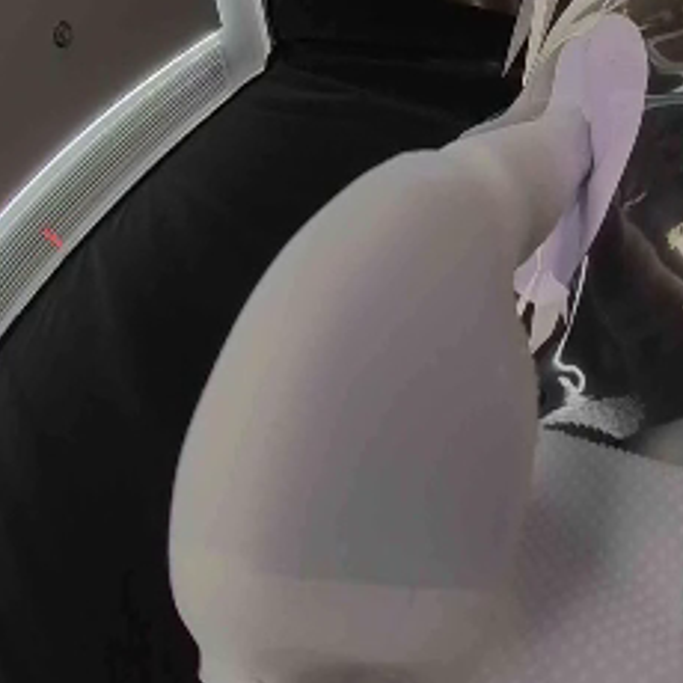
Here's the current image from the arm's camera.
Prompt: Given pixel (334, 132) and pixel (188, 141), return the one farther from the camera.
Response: pixel (188, 141)

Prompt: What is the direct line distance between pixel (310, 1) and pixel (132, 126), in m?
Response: 0.79m

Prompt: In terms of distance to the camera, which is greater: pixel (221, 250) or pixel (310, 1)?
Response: pixel (310, 1)

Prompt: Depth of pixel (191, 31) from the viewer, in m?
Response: 1.35m

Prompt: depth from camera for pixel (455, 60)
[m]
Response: 1.18m

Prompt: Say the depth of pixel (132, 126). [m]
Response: 1.33m

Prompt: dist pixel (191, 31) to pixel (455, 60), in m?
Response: 1.02m

